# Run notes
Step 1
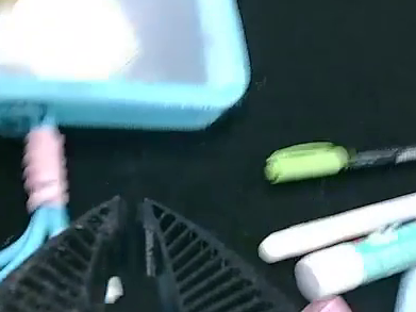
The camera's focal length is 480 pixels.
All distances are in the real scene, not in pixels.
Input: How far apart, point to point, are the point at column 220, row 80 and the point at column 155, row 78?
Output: 3.4cm
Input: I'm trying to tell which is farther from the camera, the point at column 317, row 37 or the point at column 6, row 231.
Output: the point at column 317, row 37
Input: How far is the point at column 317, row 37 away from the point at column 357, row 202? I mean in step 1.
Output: 9.9cm
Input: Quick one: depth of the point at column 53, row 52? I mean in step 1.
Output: 22.6cm
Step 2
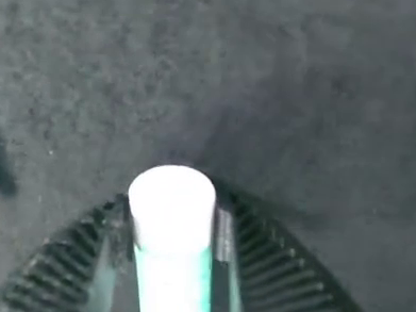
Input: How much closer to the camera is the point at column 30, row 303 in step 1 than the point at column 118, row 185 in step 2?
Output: 4.4cm
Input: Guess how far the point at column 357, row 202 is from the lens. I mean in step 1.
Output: 26.0cm
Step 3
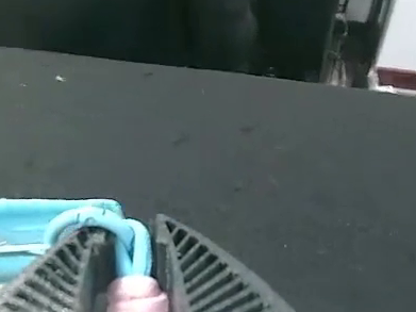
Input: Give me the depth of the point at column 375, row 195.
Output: 34.0cm
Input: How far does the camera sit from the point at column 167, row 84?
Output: 43.7cm
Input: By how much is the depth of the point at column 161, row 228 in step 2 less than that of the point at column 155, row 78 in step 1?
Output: 12.1cm
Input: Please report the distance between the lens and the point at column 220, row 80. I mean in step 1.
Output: 23.6cm
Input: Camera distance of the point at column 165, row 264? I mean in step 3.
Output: 11.7cm
